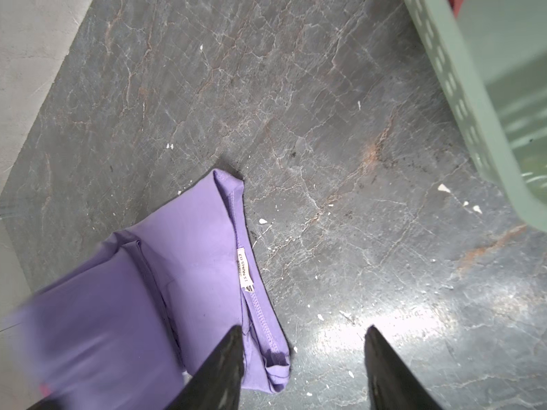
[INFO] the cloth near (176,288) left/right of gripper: left
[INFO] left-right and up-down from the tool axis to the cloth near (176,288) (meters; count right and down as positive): -0.164, 0.137
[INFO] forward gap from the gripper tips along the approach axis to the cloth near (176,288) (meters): 0.163
